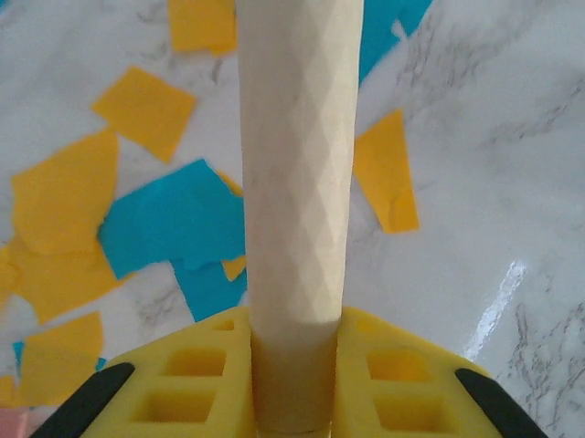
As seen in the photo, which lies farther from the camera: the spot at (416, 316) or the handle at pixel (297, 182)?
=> The spot at (416, 316)
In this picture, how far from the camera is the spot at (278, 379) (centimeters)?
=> About 8 cm
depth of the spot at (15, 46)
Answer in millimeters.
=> About 222 mm
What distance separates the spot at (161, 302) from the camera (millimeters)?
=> About 197 mm
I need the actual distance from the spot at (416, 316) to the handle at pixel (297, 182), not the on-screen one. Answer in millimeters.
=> About 148 mm
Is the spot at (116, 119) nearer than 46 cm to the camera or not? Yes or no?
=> Yes
